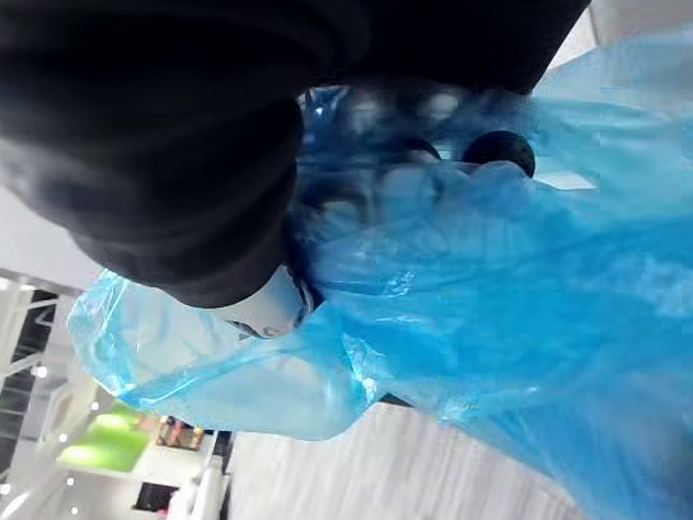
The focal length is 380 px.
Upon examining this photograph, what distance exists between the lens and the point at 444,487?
42.00 inches

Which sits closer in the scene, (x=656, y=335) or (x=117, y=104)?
(x=117, y=104)

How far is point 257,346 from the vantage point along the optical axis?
10.8 centimetres

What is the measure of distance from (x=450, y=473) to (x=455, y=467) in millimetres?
32

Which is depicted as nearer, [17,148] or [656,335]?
[17,148]

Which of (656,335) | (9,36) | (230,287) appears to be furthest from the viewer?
(656,335)

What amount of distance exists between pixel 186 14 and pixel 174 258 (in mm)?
34

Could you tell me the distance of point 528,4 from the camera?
0.392 ft

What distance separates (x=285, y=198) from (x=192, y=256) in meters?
0.019

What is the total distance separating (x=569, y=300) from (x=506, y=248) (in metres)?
0.028

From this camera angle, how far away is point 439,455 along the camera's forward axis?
1.141 metres

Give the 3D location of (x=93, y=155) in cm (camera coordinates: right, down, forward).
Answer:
(-2.9, -1.2, 4.5)

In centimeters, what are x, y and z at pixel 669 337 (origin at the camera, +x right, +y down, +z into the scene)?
(10.3, 2.5, 12.0)

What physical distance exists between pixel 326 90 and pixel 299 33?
0.060 metres

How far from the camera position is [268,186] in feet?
0.203

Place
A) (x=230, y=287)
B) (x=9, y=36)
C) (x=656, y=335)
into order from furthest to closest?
(x=656, y=335), (x=230, y=287), (x=9, y=36)

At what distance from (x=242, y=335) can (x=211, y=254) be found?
47 millimetres

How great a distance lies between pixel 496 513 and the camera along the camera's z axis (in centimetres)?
86.5

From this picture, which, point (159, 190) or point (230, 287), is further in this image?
point (230, 287)

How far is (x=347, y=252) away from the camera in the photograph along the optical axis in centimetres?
9.3

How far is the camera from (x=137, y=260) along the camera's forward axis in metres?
0.061

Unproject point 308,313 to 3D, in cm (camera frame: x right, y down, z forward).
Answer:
(-1.0, 1.4, 10.1)

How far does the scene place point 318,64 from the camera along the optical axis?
0.060m
